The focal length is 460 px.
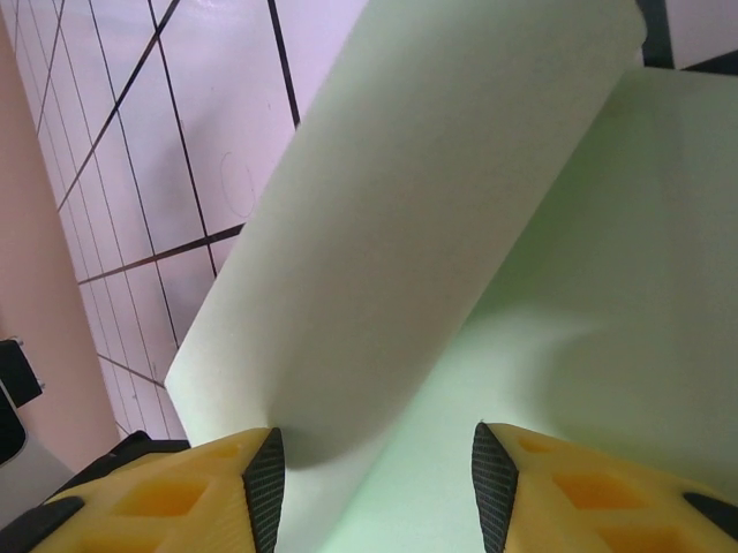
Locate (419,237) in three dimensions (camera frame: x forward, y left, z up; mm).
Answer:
(85, -9, 8)

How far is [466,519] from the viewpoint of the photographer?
0.413 feet

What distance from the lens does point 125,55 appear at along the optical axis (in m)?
0.256

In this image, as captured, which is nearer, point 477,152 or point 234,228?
point 477,152

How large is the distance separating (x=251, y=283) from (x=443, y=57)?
0.061 metres

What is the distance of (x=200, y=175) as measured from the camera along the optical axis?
0.214 m

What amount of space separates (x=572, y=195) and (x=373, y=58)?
45 mm

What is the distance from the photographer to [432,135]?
0.265 ft

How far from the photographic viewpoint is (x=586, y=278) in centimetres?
8.5

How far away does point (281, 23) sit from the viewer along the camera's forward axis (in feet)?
0.455

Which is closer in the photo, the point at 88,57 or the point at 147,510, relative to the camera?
the point at 147,510

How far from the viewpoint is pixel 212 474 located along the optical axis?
7.1 cm

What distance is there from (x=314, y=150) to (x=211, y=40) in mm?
117

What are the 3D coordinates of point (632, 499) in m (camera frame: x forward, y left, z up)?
(0.065, -0.038, -0.031)

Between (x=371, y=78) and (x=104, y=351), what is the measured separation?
61.8cm

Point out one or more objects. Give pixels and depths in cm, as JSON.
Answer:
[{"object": "paper", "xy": [461, 230], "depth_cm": 8.3}]

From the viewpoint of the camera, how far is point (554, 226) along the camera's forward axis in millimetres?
88
